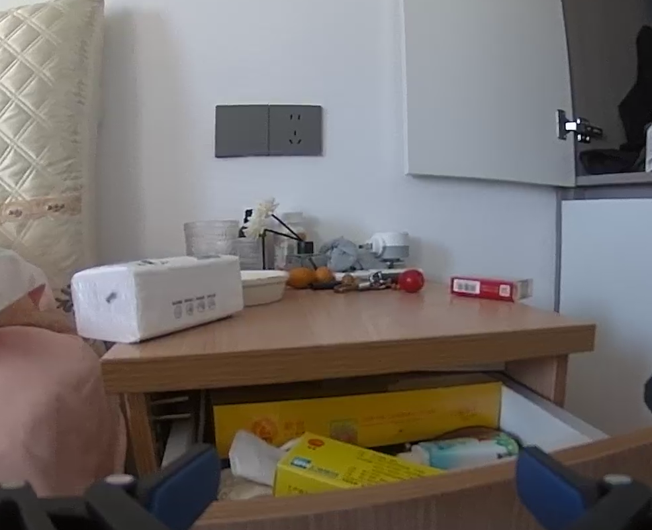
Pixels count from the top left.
**Question:** Where along the depth axis is point (540,69), counting from the camera? I need it in inches. Number only.
**Answer:** 33.2

**Question:** Range to point (633,37)? I need it in inches. Number only.
**Answer:** 34.7

**Question:** Does the camera see point (394,116) at a greater distance than point (175,265)? Yes or no?
**Answer:** Yes.

**Question:** How far back from the lens is point (558,43)? I need it in inches. Number only.
**Answer:** 33.3

**Question:** Say the depth of point (466,64). I need it in inches. Number only.
**Answer:** 32.1

**Question:** please estimate depth for point (35,124)
I need it in inches. Number only.
**Answer:** 22.5

